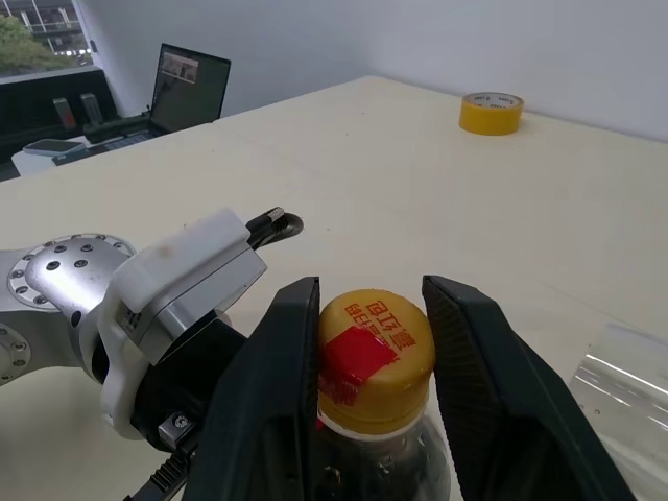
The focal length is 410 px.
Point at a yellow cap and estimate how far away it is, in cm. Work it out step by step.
Position in the image: (377, 341)
Endpoints: (375, 433), (377, 290)
Size in pixels = sqrt((377 - 375)**2 + (433 - 290)**2) = 143 px
Physical size ~ 3.0 cm
Distance from the camera = focal length * physical size / size in pixels = 410 * 3.0 / 143 = 8.6 cm
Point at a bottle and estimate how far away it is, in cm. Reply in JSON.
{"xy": [379, 446], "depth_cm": 9.3}
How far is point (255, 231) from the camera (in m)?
0.160
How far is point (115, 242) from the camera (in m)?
0.214
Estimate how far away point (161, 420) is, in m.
0.155
